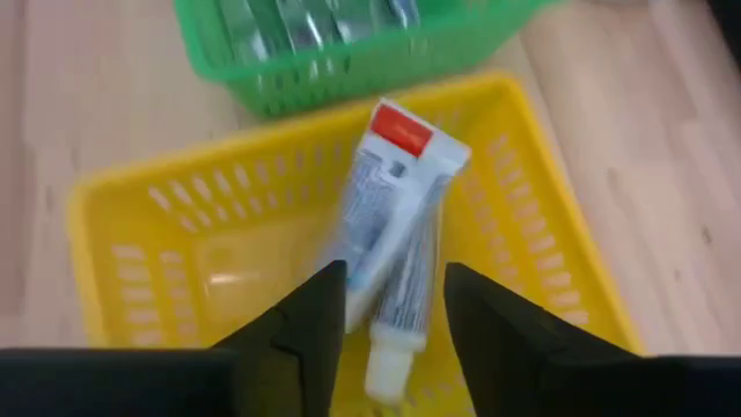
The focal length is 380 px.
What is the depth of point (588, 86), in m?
0.210
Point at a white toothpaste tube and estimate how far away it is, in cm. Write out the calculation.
Location: (402, 316)
Edges: (380, 304), (430, 311)
Apparent size = √((430 - 380)² + (311 - 304)²) = 50 px
Physical size ≈ 1.9 cm
Distance from the camera = focal length × physical size / apparent size = 380 × 1.9 / 50 = 14.4 cm
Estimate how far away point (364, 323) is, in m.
0.160
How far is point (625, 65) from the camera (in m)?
0.217
